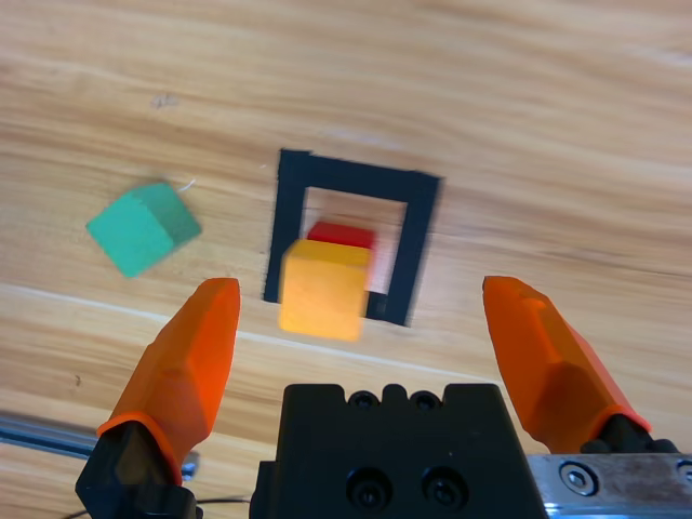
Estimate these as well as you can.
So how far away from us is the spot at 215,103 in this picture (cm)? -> 25.9 centimeters
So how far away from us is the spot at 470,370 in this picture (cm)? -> 29.7 centimeters
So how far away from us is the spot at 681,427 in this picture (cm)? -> 29.7 centimeters
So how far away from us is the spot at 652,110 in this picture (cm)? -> 24.0 centimeters
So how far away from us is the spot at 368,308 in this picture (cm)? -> 29.0 centimeters
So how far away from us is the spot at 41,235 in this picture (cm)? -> 29.4 centimeters
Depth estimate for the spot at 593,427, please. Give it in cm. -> 9.0 centimeters
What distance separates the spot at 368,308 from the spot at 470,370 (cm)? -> 8.5 centimeters
